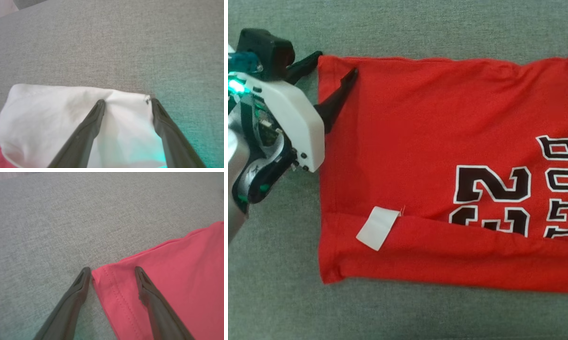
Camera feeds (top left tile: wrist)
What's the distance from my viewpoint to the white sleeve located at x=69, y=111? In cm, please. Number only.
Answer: 10.6
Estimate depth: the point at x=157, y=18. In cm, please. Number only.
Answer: 11.7
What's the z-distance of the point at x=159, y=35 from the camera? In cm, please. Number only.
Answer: 11.1
